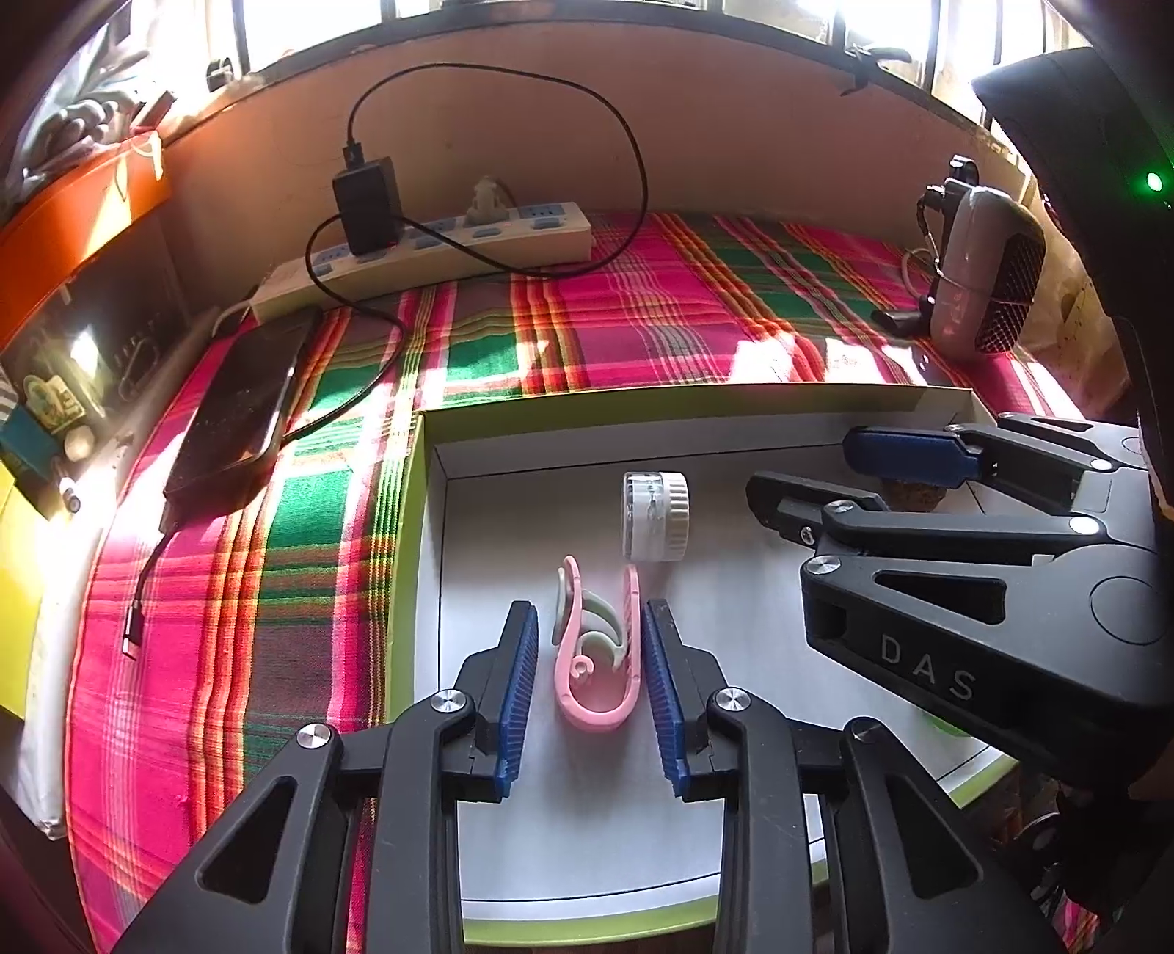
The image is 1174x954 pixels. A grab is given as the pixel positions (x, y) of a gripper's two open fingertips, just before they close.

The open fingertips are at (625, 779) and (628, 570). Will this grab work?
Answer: No

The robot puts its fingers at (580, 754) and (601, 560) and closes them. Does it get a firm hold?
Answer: No

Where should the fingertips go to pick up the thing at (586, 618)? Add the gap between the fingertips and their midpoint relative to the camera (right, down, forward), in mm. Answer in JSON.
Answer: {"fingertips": [[521, 649], [669, 648]], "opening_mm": 42, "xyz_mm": [2, 43, 122]}

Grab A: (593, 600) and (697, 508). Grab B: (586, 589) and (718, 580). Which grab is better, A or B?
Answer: A

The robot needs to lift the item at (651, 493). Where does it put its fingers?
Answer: [[586, 551], [713, 548]]

